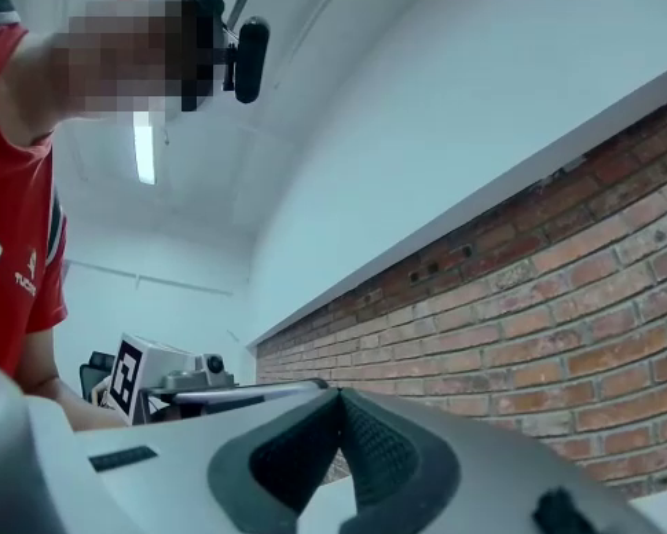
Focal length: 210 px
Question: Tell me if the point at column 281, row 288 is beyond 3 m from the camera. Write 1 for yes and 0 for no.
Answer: 0

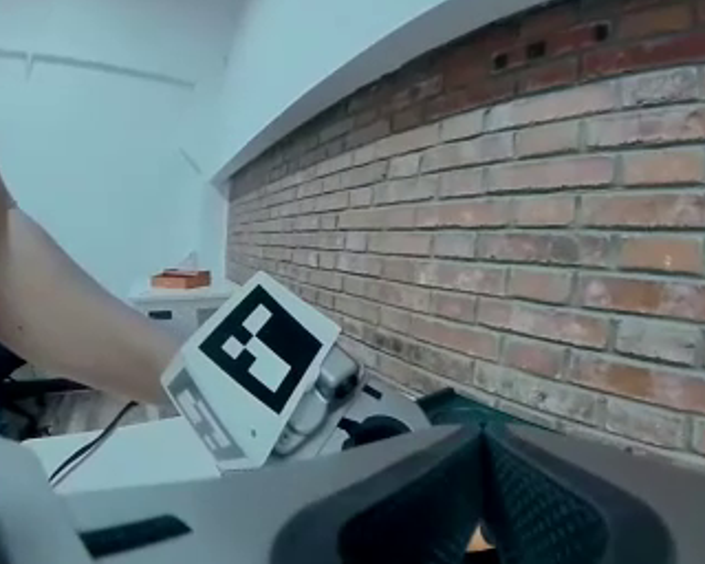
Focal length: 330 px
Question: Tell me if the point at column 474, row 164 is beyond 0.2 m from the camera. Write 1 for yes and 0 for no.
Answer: 1

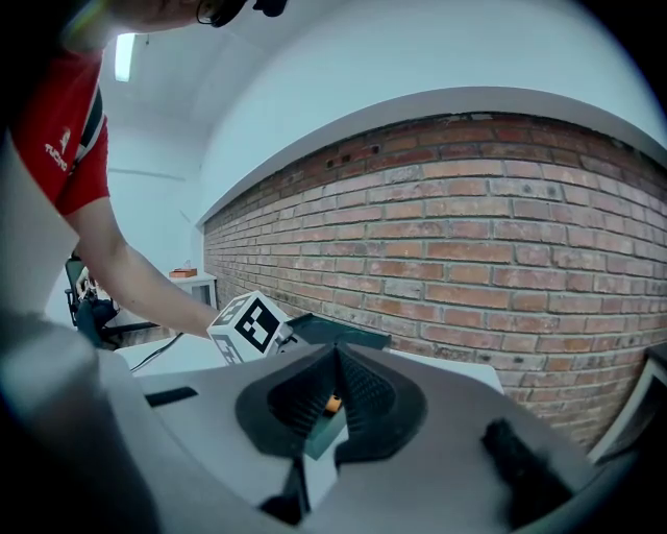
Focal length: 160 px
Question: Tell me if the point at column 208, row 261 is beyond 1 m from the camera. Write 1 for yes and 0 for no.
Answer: 1

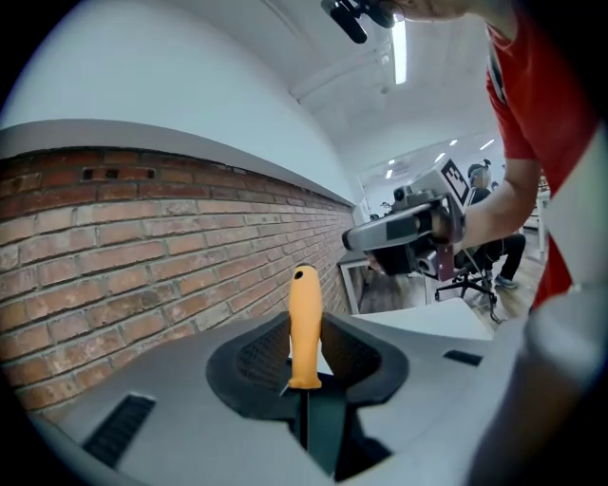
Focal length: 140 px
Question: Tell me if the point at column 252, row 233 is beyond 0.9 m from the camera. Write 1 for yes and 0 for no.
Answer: 0

